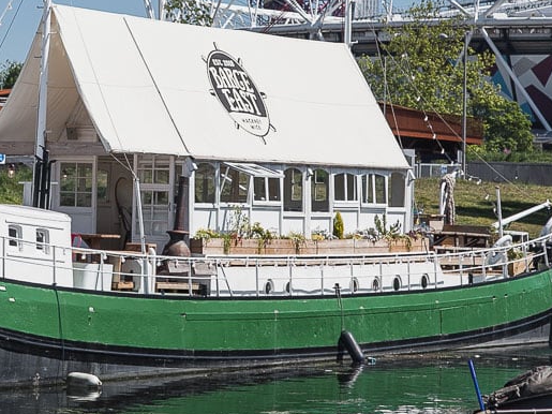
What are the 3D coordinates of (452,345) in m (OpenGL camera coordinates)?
(4.65, -3.65, -34.82)

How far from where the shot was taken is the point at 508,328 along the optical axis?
120 ft

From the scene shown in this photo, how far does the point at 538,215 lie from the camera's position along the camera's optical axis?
59560mm

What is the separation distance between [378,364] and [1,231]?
10.9 metres

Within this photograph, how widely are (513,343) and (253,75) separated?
10810mm

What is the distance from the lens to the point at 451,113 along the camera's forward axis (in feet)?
238

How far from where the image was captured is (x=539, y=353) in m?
35.9

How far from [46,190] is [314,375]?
296 inches

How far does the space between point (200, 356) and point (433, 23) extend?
181ft

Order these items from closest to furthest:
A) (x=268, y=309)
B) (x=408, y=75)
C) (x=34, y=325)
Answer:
(x=34, y=325), (x=268, y=309), (x=408, y=75)

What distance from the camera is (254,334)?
2948 centimetres

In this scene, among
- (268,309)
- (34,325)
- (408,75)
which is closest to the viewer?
(34,325)

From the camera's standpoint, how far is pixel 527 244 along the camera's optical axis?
3726 cm

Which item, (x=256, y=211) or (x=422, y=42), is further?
(x=422, y=42)

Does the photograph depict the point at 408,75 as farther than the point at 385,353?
Yes

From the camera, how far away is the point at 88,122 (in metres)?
31.4

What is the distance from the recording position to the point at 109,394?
25.9 m

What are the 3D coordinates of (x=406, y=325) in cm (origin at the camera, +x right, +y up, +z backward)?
(329, -299, -3324)

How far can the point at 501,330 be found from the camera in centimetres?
3645

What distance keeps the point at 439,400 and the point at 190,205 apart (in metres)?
7.20

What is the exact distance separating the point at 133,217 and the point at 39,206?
2562mm

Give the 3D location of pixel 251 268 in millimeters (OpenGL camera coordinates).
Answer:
(-585, -1435, -30152)

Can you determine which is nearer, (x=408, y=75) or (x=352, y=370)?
(x=352, y=370)
